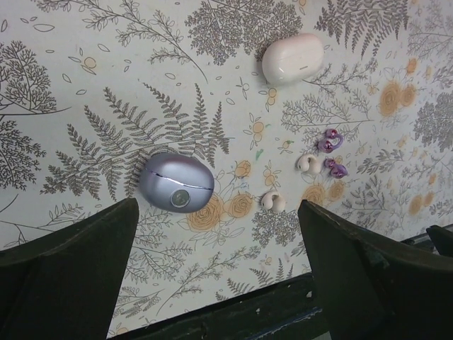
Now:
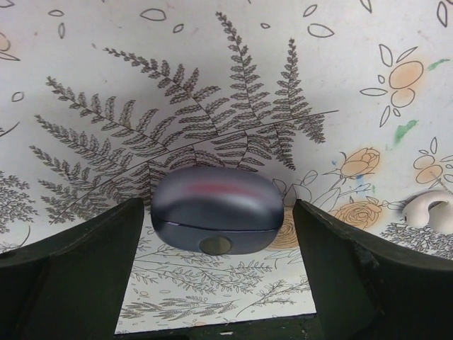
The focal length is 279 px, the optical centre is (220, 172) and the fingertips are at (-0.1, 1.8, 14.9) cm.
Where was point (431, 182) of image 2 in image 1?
[270, 185]
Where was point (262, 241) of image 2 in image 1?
[203, 199]
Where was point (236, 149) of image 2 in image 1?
[189, 150]
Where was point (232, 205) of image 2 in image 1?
[193, 172]
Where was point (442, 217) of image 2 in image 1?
[277, 203]
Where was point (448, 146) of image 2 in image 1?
[275, 165]
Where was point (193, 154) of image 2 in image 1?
[166, 149]
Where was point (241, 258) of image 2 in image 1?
[174, 239]
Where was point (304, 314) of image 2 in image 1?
[206, 307]
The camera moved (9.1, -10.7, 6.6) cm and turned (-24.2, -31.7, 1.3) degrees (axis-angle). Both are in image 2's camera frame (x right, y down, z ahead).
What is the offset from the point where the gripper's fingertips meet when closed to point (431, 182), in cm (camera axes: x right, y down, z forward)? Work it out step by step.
Match in image 1: (270, 185)
Lens distortion: small
Without the rotation = (270, 185) rotated by (24.2, 31.7, -1.3) degrees = (487, 37)
Shift in y = 37 - 182 = -145 px
Pixels from centre = 37 - 172 = -135 px
Depth = (focal length × move down - pixels from centre × move ahead) / shift = (279 × (-10.7) - (-135) × 6.6) / (-145) = (-2985.3 - (-891)) / (-145) = -2094.3 / (-145) = 14.4 cm
Right of the camera = (x - centre x) × depth / focal length = (431 - 220) × 14.4 / 279 = 10.9 cm
Down from the camera = (y - centre y) × depth / focal length = (182 - 172) × 14.4 / 279 = 0.5 cm
From the fingertips = (right, down, depth) - fingertips = (10.9, 0.5, 14.4) - (-0.1, 1.8, 14.9) = (11.0, -1.3, -0.5) cm
Is that point where the fingertips would close? no
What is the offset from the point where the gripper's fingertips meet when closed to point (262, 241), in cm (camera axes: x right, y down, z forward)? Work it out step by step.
Match in image 1: (203, 199)
Lens distortion: small
Without the rotation = (203, 199) rotated by (24.2, 31.7, -1.3) degrees = (376, 68)
Shift in y = 68 - 241 = -173 px
Pixels from centre = 68 - 172 = -104 px
Depth = (focal length × move down - pixels from centre × move ahead) / shift = (279 × (-10.7) - (-104) × 6.6) / (-173) = (-2985.3 - (-686.4)) / (-173) = -2298.9 / (-173) = 13.3 cm
Right of the camera = (x - centre x) × depth / focal length = (262 - 220) × 13.3 / 279 = 2.0 cm
Down from the camera = (y - centre y) × depth / focal length = (241 - 172) × 13.3 / 279 = 3.3 cm
From the fingertips = (right, down, depth) - fingertips = (2.0, 3.3, 13.3) - (-0.1, 1.8, 14.9) = (2.1, 1.5, -1.6) cm
Is that point where the fingertips would close? maybe
